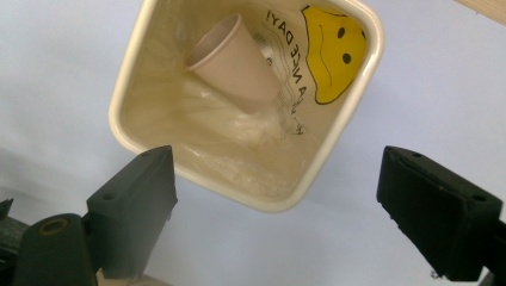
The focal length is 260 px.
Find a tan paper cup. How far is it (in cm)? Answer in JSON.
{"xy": [241, 74], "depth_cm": 25.5}
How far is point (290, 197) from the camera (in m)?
0.189
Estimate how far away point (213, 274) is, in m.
0.374
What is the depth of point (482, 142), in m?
0.321
